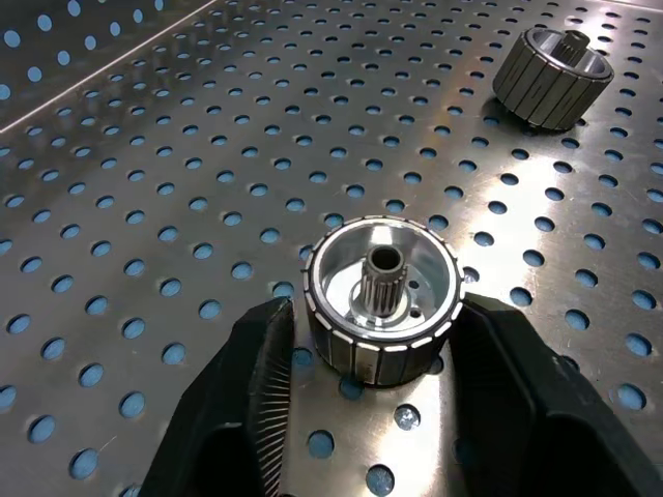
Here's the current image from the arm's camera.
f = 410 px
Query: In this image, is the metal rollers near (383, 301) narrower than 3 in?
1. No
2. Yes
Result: 2.
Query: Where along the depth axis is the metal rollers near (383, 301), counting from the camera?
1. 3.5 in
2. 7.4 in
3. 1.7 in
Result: 1.
